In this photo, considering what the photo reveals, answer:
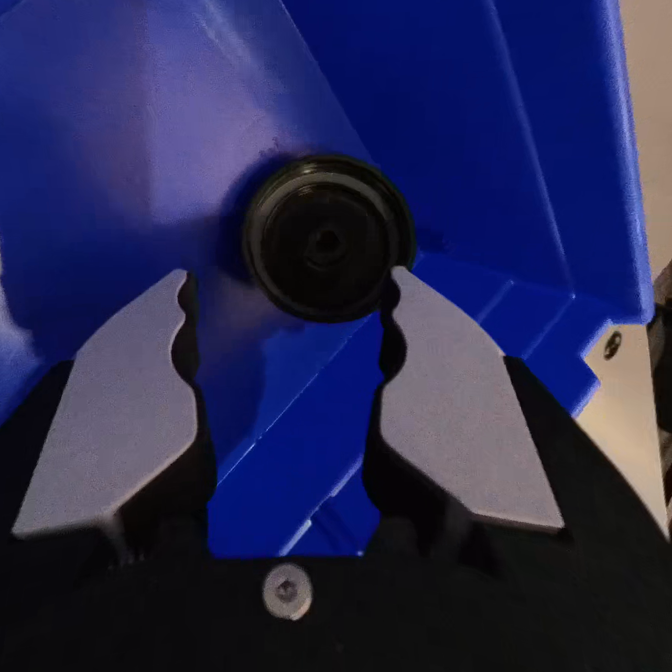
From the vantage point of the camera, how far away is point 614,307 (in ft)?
0.58

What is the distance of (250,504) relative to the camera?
201mm

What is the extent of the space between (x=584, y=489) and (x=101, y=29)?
0.560ft

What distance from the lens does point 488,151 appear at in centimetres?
15.1

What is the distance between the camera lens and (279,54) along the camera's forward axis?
5.99 inches

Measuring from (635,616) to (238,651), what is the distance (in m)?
0.05

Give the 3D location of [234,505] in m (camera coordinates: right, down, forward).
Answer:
(-0.050, 0.079, 0.205)

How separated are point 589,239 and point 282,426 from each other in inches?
6.07

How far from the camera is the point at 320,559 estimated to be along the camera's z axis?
5.6 centimetres

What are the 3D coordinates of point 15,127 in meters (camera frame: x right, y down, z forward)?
(-0.099, -0.064, 0.115)

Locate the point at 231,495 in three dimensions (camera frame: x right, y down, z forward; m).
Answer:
(-0.052, 0.076, 0.209)

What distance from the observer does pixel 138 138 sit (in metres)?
0.14

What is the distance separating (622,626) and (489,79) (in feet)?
0.44

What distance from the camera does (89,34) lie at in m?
0.12

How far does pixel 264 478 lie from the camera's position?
205mm

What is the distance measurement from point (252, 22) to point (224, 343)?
0.13 meters

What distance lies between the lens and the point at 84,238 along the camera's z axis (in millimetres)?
138
